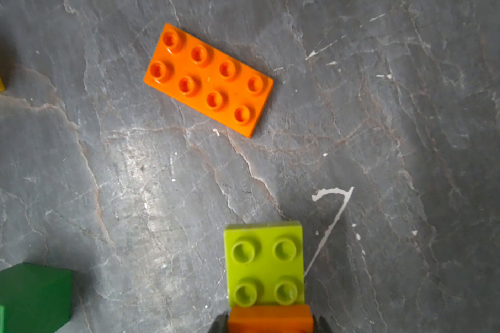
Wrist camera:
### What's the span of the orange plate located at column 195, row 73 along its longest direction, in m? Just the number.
0.063

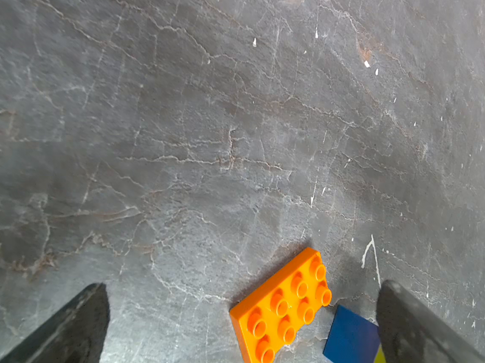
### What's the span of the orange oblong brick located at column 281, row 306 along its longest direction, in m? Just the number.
0.061

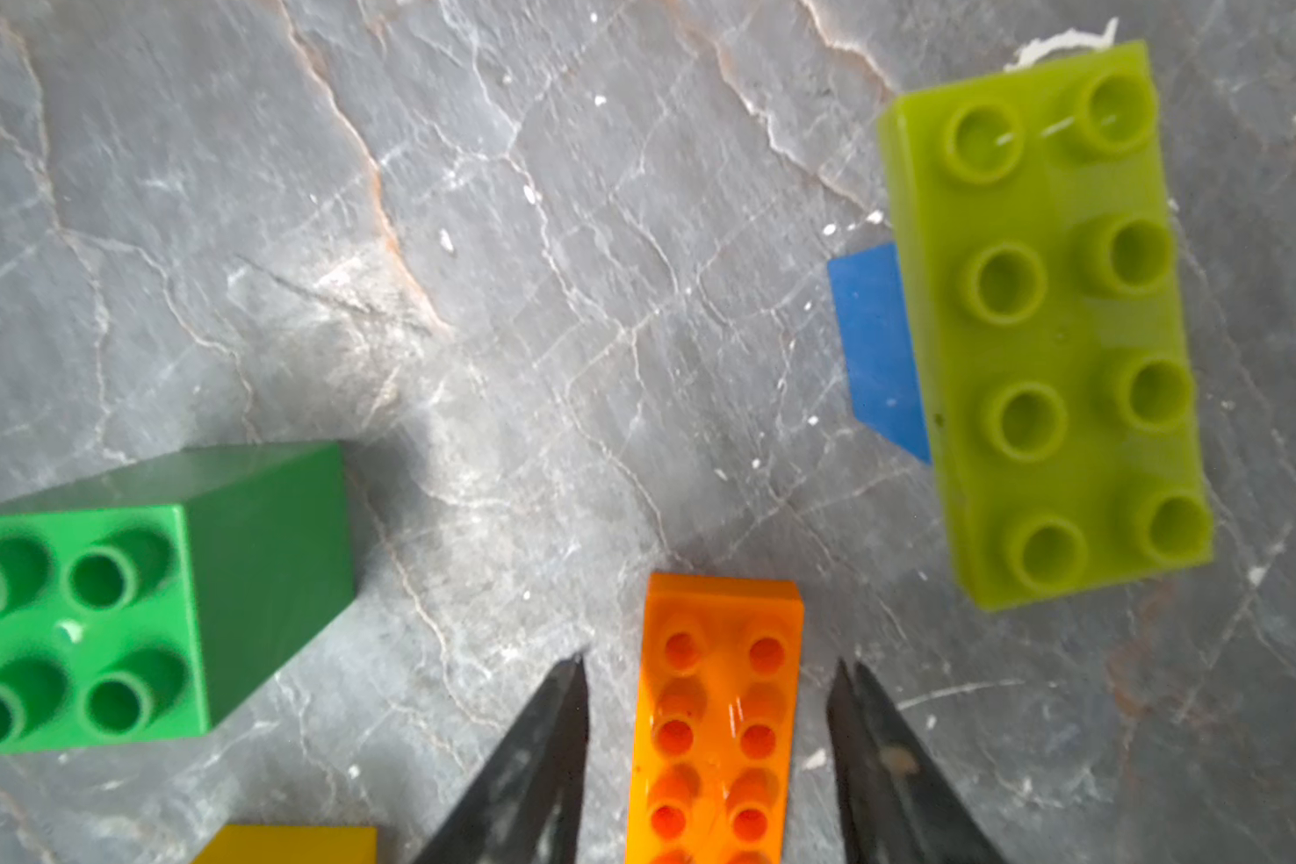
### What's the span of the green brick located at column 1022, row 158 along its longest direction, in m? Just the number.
0.060

